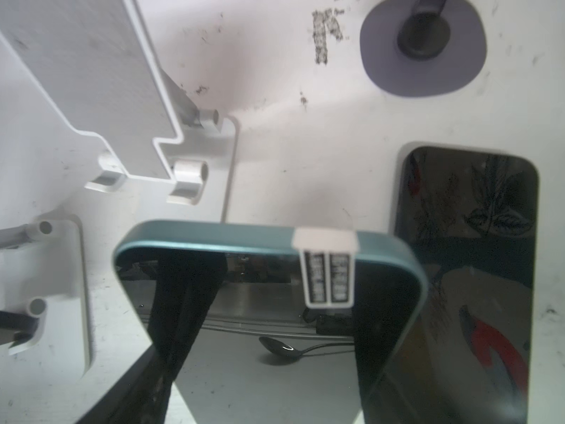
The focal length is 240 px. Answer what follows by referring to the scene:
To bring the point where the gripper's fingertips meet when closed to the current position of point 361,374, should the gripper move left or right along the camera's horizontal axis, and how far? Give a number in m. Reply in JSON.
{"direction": "right", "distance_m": 0.031}

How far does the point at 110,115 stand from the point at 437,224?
0.605 feet

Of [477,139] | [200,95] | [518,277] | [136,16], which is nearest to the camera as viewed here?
[136,16]

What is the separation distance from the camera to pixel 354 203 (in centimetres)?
16.4

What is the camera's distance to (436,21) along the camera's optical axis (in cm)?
17.3

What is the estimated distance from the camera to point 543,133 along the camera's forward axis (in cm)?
16.1

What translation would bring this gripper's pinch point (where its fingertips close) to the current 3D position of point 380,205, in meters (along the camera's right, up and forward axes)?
(0.072, 0.053, 0.068)

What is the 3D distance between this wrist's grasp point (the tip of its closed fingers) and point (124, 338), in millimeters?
132

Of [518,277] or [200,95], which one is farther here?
[200,95]

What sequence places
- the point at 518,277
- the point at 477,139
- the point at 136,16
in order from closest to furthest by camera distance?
the point at 136,16 < the point at 518,277 < the point at 477,139

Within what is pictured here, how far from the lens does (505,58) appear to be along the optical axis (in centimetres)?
17.0

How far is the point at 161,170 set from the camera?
0.12m

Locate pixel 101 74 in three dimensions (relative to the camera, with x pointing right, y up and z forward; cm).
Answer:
(-7.1, 5.0, 8.7)

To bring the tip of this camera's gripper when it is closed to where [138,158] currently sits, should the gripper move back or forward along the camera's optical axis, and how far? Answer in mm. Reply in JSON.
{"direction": "forward", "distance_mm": 26}

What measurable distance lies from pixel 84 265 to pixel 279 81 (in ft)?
0.67

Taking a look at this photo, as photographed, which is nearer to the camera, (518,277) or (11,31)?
(11,31)

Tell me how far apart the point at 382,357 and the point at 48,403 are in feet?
0.78

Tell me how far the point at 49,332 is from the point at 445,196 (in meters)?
0.28

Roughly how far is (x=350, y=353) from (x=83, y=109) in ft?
0.46

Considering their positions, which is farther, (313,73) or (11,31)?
(313,73)

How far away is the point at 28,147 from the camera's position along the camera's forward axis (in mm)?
198

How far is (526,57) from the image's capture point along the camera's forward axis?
6.66 inches

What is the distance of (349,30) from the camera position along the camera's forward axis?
0.18m

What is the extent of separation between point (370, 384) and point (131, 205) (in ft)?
0.62

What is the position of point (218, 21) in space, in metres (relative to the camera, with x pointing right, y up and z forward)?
(-0.056, 0.154, 0.198)

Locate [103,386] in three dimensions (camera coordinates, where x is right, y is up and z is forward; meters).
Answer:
(-0.127, -0.115, 0.160)

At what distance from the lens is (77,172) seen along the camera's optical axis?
0.620ft
